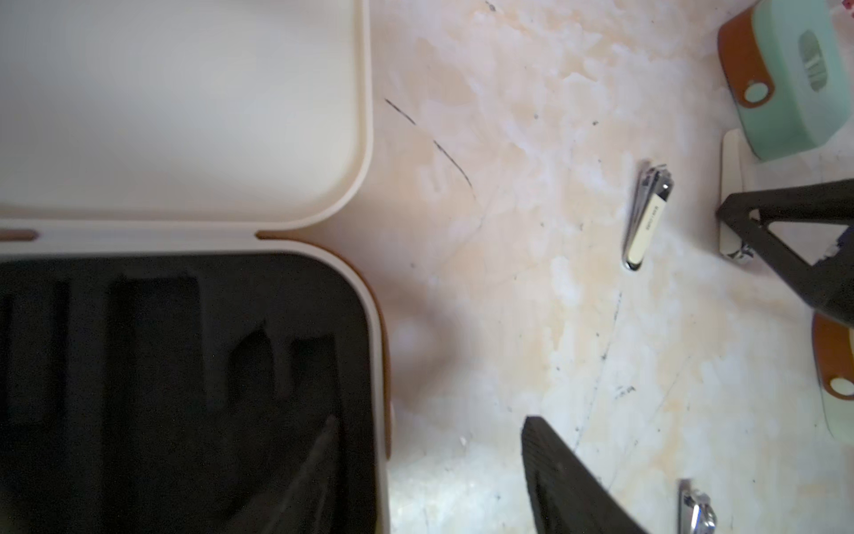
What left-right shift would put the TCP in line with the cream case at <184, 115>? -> 2.9 in left
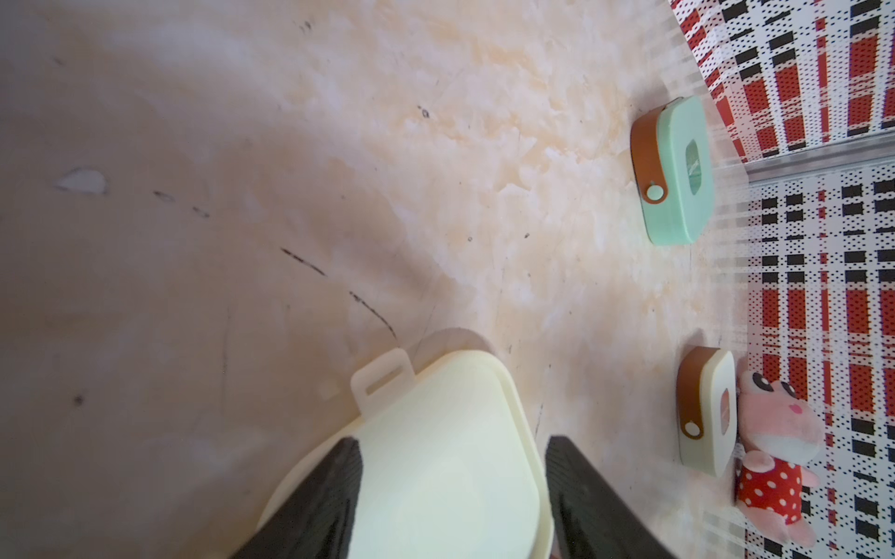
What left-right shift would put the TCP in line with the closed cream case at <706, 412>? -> 9.3 in right
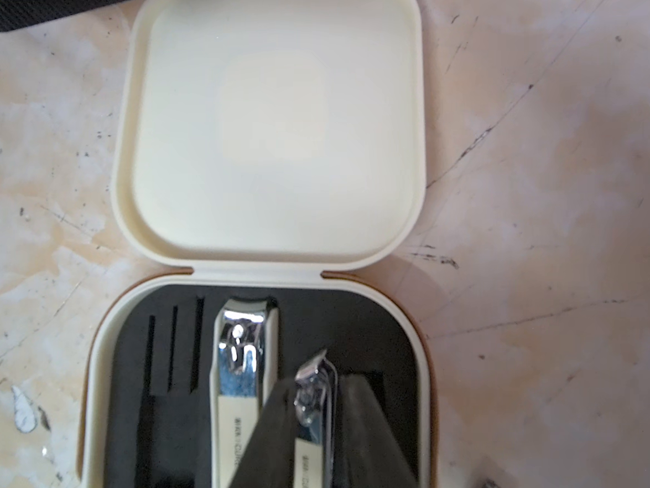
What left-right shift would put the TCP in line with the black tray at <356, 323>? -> 0.5 in right
